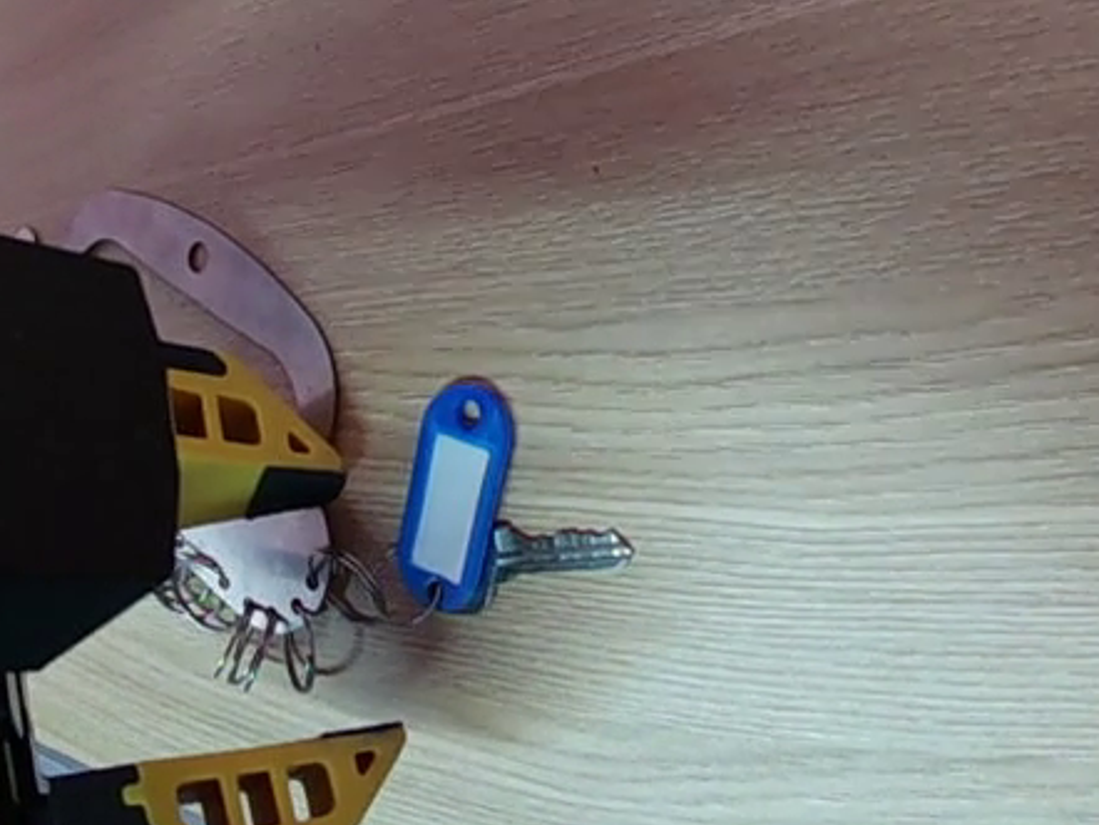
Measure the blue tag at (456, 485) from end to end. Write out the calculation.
Real span ~ 4.8 cm
Edges: (437, 607), (474, 382)
Apparent span = sqrt((474 - 437)**2 + (607 - 382)**2) = 228 px
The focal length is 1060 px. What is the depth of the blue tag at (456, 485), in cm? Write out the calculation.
Depth = focal length * real span / apparent span = 1060 * 4.8 / 228 = 22.3 cm
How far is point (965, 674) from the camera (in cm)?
16.1
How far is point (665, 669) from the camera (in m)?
0.194
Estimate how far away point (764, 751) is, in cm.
18.3
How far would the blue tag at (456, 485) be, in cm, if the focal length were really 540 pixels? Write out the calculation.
Depth = focal length * real span / apparent span = 540 * 4.8 / 228 = 11.4 cm
